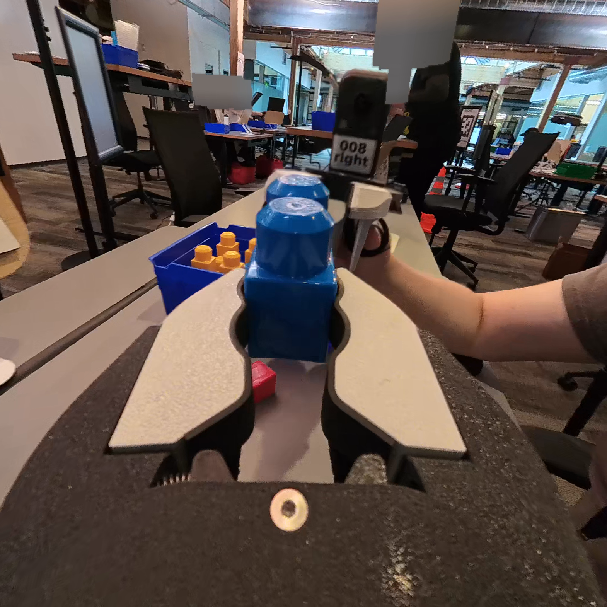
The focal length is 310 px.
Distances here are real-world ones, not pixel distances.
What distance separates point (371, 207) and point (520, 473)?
0.146 meters

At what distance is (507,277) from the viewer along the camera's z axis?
2691 millimetres

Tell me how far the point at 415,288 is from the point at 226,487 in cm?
38.2

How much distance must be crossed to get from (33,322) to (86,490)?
1.705ft

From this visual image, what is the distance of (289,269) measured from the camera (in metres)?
0.105

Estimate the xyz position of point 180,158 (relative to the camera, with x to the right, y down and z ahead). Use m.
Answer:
(-0.542, -0.639, 1.316)

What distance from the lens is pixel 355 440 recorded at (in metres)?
0.071

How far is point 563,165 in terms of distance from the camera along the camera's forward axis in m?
3.638

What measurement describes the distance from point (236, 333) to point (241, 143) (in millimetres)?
4926

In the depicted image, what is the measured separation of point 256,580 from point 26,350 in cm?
49.5

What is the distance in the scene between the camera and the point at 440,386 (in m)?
0.078

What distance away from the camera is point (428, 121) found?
5.877 ft

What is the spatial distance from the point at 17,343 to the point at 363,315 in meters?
0.497

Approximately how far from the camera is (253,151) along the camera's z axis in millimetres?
4670

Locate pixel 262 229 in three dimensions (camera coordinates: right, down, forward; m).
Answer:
(-0.014, -0.025, 0.101)

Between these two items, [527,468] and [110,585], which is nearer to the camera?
[110,585]

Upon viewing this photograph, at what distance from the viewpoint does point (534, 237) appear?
3695 millimetres

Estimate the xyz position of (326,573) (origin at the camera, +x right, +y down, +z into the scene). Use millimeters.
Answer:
(3, 37, 45)

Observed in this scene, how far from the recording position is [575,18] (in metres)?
4.349
